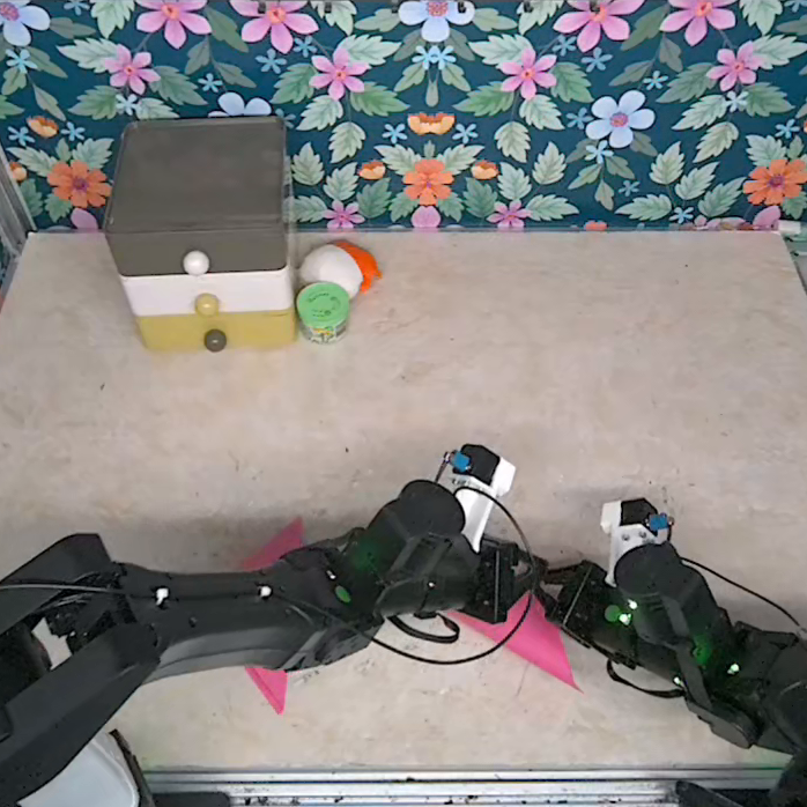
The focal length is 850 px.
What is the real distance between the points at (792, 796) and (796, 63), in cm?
81.7
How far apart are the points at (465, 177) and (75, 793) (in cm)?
86.6
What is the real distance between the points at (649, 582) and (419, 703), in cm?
28.4
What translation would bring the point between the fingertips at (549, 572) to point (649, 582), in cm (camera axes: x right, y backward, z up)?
5.5, 12.6, 3.2
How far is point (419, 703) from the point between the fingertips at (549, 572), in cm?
18.3
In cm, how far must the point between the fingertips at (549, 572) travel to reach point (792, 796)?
25.2
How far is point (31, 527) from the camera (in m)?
0.95
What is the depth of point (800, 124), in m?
1.13
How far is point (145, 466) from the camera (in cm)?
100.0
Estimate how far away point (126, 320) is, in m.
1.05
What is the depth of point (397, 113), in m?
1.11
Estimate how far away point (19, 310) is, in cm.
114.7
